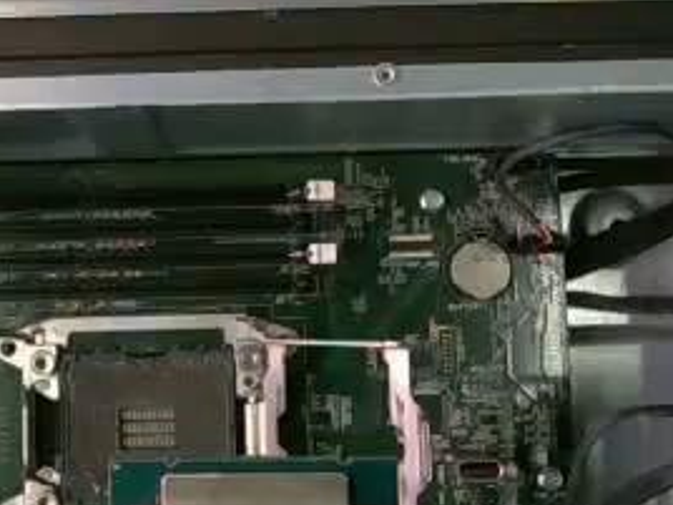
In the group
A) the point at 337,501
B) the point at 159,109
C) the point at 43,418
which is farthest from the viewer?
the point at 43,418

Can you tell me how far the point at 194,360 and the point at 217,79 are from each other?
16.1 centimetres

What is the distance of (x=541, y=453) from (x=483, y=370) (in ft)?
0.110

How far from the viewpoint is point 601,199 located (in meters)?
0.372

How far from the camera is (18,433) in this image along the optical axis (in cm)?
32.8

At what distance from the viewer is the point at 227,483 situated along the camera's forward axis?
16.4 centimetres

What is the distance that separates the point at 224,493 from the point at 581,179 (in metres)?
0.243

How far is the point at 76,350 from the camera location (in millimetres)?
330

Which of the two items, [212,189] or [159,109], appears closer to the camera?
[159,109]

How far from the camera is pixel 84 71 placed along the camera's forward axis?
189mm

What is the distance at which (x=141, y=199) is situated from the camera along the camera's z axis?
0.335 metres

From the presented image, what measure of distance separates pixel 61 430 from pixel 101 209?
7.6cm

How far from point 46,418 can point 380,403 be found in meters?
0.113

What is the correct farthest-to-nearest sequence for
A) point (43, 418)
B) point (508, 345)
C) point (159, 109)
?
point (508, 345), point (43, 418), point (159, 109)

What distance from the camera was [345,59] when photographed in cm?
19.5

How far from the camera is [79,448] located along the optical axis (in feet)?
1.078

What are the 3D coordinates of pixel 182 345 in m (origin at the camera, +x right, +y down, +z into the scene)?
(-0.053, 0.031, 0.335)

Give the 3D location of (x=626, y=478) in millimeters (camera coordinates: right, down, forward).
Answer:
(99, 78, 367)

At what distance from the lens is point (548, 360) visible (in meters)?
0.352

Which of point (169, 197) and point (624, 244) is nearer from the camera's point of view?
point (169, 197)

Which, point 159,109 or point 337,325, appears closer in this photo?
point 159,109

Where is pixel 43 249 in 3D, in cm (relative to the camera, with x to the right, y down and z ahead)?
(-10.0, -0.1, 33.1)

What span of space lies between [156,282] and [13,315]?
50 millimetres
